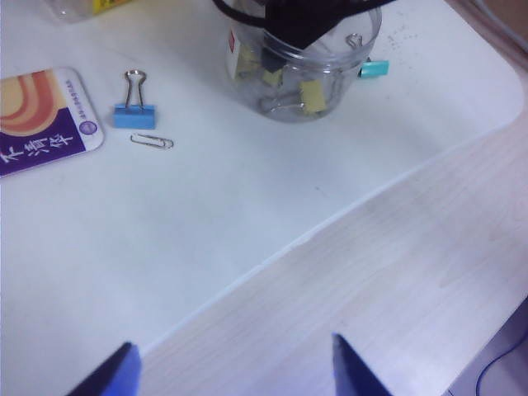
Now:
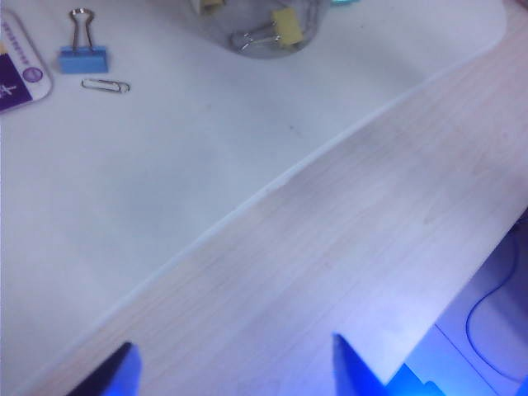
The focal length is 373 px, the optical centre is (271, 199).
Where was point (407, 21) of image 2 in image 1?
[429, 96]
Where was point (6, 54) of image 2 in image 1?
[66, 108]
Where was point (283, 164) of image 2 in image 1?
[307, 223]
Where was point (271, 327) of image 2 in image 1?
[284, 382]
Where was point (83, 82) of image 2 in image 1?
[132, 137]
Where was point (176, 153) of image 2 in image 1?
[209, 206]
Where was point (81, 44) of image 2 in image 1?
[133, 102]
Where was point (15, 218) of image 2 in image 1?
[59, 258]
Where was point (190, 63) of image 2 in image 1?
[228, 125]
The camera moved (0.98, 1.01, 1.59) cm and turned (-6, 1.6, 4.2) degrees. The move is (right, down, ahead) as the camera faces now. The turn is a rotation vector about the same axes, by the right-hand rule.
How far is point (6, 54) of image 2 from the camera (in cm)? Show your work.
Match in image 1: (66, 108)
Lens distortion: small
With the camera's turn undone = (66, 108) rotated by (6, -1.6, -4.2) degrees = (38, 80)
Disparity in x = 38 − 6 = 32 px
Pixels from centre = 38 − 271 = -233 px
Depth = (focal length × move right − pixels from centre × move ahead) ÷ disparity = (373 × 0.98 − (-233) × 1.59) ÷ 32 = (365.54 − (-370.47)) ÷ 32 = 736.01 ÷ 32 = 23.0 cm
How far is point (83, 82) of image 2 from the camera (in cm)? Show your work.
Match in image 1: (132, 137)
Lens distortion: small
With the camera's turn undone = (132, 137) rotated by (6, -1.6, -4.2) degrees = (111, 106)
Disparity in x = 111 − 83 = 28 px
Pixels from centre = 111 − 271 = -160 px
Depth = (focal length × move right − pixels from centre × move ahead) ÷ disparity = (373 × 0.98 − (-160) × 1.59) ÷ 28 = (365.54 − (-254.4)) ÷ 28 = 619.94 ÷ 28 = 22.1 cm
